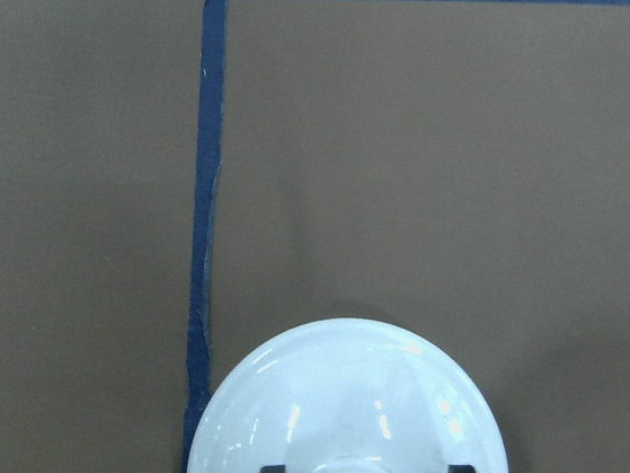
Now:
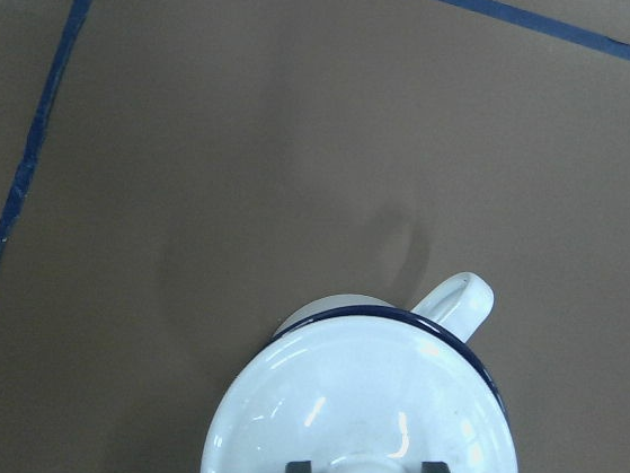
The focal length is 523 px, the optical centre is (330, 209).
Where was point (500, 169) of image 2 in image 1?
out of view
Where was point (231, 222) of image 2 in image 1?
[511, 401]
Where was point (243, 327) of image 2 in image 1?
out of view
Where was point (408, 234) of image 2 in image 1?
out of view
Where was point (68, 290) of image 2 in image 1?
out of view
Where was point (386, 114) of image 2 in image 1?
out of view
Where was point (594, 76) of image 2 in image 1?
out of view
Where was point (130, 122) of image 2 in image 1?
[322, 297]
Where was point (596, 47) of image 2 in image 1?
out of view
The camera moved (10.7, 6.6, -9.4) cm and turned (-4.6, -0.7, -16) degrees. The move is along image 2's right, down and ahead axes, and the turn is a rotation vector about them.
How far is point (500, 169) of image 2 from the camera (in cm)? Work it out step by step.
Same point in image 1: out of view, so can't triangulate
Depth ~ 30.1 cm
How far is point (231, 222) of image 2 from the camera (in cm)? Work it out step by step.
Same point in image 1: (511, 401)
Lens distortion: small
Without the rotation = (511, 401) rotated by (4.6, 0.7, 16) degrees = (460, 397)
Disparity in x = 460 - 231 = 229 px
Pixels from centre = 460 - 330 = 130 px
Depth = (focal length * move right - pixels from centre * move ahead) / disparity = (523 * 10.7 - 130 * (-9.4)) / 229 = (5596.1 - (-1222)) / 229 = 6818.1 / 229 = 29.8 cm
